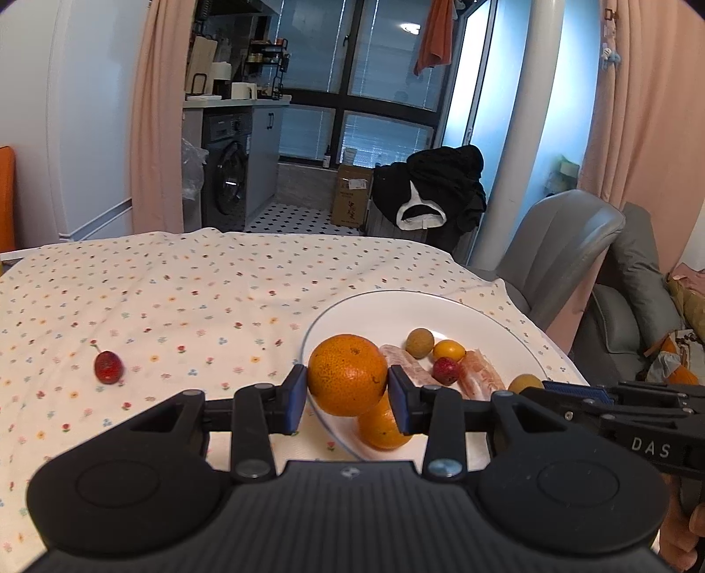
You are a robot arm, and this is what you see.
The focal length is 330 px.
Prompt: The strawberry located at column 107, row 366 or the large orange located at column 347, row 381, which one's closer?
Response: large orange

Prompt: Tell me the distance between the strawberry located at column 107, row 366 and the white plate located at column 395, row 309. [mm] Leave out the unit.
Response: 258

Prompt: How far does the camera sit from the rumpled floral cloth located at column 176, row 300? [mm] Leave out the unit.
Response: 305

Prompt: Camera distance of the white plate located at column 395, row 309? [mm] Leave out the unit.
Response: 306

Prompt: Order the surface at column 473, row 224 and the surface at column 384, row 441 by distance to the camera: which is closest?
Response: surface at column 384, row 441

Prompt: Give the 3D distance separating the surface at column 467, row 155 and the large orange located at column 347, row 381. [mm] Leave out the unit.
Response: 1244

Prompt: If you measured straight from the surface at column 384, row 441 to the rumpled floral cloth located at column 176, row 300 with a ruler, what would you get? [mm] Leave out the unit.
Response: 246

